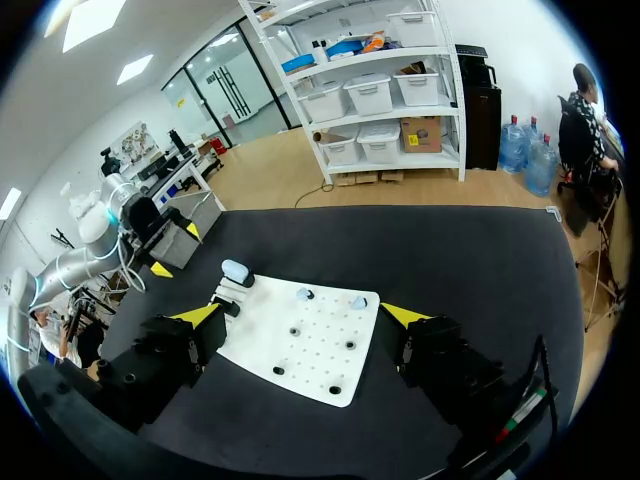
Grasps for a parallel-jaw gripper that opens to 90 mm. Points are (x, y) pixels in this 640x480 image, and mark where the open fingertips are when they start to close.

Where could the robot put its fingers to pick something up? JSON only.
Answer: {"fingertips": [[298, 306], [315, 281]]}

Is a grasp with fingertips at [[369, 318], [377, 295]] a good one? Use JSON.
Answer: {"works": false, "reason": "misses"}

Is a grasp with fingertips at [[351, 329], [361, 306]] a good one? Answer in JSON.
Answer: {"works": false, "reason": "finger_hits_object"}

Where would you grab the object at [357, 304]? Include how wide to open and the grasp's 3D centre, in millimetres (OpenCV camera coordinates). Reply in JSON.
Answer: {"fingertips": [[355, 315], [363, 292]], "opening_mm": 34, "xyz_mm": [69, 93, 263]}

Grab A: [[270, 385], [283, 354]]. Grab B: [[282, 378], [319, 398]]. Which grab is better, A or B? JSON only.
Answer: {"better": "A", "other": "misses"}

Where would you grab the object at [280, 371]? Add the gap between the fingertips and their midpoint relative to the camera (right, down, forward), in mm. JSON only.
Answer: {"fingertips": [[275, 381], [284, 361]], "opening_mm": 32, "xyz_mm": [-36, 182, 234]}

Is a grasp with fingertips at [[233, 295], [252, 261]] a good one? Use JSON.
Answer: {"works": true}

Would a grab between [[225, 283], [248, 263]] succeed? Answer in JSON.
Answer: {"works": true}

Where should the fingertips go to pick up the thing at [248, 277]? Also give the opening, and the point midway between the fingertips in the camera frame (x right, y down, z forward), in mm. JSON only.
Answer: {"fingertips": [[234, 288], [248, 266]], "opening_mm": 48, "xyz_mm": [-114, 77, 352]}

